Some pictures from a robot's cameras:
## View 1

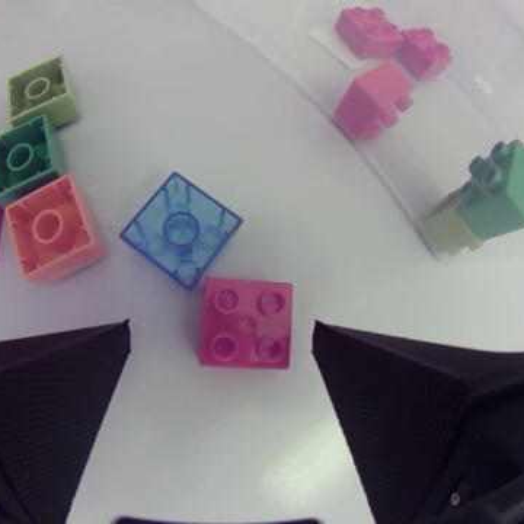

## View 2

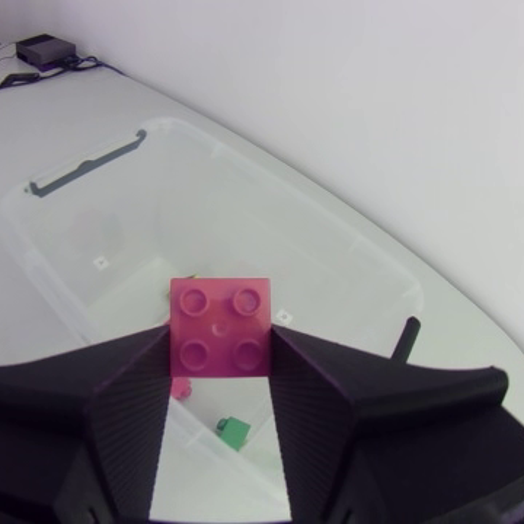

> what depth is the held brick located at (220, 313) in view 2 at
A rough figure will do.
The held brick located at (220, 313) in view 2 lies at roughly 10 cm from the camera.
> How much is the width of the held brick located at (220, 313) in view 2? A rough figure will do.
The estimated width of the held brick located at (220, 313) in view 2 is 3 cm.
